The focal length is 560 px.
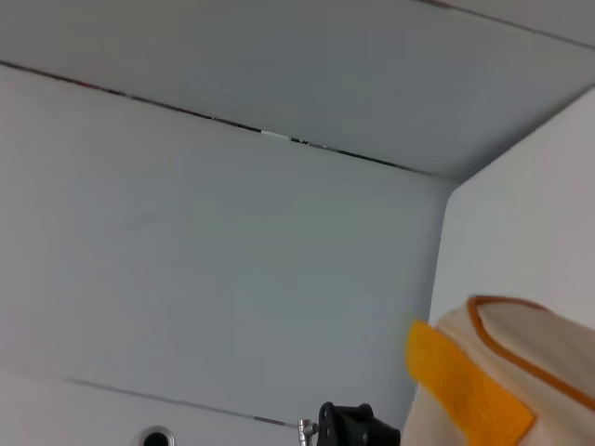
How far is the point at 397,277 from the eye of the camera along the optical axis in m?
0.854

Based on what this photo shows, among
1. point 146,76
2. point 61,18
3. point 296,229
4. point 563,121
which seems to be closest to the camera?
point 563,121

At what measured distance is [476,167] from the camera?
803 mm

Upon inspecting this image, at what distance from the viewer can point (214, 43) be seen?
62.5cm

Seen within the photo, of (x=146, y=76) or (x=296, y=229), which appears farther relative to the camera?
(x=296, y=229)

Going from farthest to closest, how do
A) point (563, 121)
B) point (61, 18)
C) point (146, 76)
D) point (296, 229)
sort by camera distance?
point (296, 229) → point (146, 76) → point (61, 18) → point (563, 121)

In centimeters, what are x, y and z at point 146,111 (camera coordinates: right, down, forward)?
(-23.6, -17.0, 84.9)

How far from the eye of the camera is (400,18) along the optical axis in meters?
0.501

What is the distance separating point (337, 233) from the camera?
85.5 cm

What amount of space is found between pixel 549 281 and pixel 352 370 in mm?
390

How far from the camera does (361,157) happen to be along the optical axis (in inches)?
34.18

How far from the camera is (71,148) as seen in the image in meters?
0.830

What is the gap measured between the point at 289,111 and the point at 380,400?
17.35 inches

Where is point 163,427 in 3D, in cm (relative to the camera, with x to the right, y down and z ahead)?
(-19.6, 28.4, 79.2)

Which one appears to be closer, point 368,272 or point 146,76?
point 146,76

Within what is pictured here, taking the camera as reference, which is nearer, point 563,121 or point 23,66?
point 563,121

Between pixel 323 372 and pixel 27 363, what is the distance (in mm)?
410

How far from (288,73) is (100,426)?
537 mm

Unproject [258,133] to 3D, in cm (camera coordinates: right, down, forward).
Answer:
(-6.9, -14.0, 86.1)

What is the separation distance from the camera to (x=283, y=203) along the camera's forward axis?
852 millimetres

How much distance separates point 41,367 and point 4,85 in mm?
415

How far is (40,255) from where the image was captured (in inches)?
31.48

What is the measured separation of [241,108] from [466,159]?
320 mm
